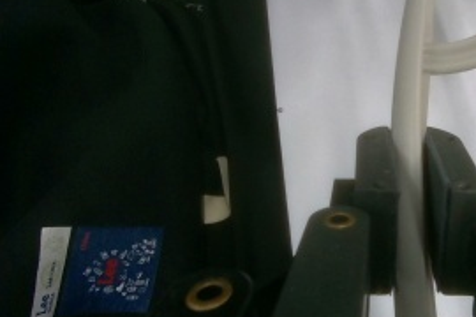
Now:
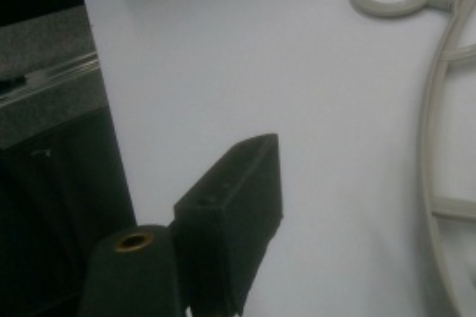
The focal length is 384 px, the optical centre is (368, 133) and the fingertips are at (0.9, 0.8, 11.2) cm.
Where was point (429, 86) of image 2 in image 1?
out of view
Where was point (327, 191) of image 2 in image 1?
[452, 108]
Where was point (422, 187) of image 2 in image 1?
out of view
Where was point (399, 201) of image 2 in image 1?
out of view
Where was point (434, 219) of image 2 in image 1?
out of view
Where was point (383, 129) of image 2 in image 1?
out of view
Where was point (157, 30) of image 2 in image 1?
out of view
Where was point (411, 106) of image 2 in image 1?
out of view
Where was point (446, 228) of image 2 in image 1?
out of view
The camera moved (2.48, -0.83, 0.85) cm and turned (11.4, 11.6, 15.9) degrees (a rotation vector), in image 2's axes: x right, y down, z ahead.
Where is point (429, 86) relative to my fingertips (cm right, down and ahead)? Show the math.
Match in image 1: out of view, so can't triangulate
Depth by eye ≈ 23.0 cm
Right of the camera = (x - centre x) × depth / focal length = (429 - 368) × 23.0 / 384 = 3.7 cm
Down from the camera = (y - centre y) × depth / focal length = (86 - 133) × 23.0 / 384 = -2.8 cm
From the fingertips = (right, down, depth) - fingertips = (3.7, -2.8, 23.0) - (0.9, 0.8, 11.2) = (2.8, -3.6, 11.8) cm
Would the fingertips close on that exact spot? no
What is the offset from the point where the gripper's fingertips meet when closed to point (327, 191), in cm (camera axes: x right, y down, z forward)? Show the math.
Match in image 1: (452, 108)
Lens distortion: small
Without the rotation = (452, 108) rotated by (-11.4, -11.6, -15.9) degrees = (374, 173)
Shift in x = 374 - 327 = 47 px
Pixels from centre = 374 - 368 = 6 px
Depth = (focal length × move right - pixels from centre × move ahead) / shift = (384 × 2.48 - 6 × 0.85) / 47 = (952.32 - 5.1) / 47 = 947.22 / 47 = 20.2 cm
Right of the camera = (x - centre x) × depth / focal length = (327 - 368) × 20.2 / 384 = -2.2 cm
Down from the camera = (y - centre y) × depth / focal length = (191 - 133) × 20.2 / 384 = 3.1 cm
From the fingertips = (right, down, depth) - fingertips = (-2.2, 3.1, 20.2) - (0.9, 0.8, 11.2) = (-3.1, 2.3, 9.0) cm
Would the fingertips close on that exact spot? no
